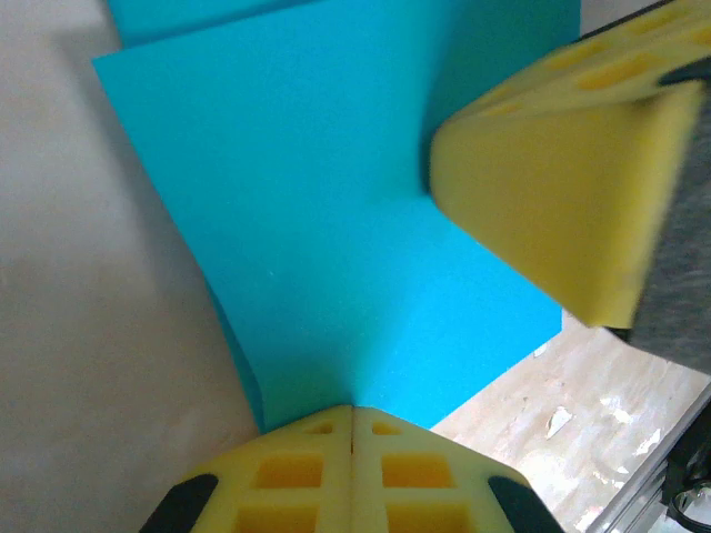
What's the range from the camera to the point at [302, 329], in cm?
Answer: 7.8 cm.
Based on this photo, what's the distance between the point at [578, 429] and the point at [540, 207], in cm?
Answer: 14.5 cm.
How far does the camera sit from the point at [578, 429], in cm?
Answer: 17.1 cm.
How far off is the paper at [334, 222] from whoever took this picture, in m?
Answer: 0.074 m.
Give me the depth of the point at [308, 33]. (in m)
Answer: 0.062 m.
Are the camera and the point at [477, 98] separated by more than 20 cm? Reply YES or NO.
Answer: NO.
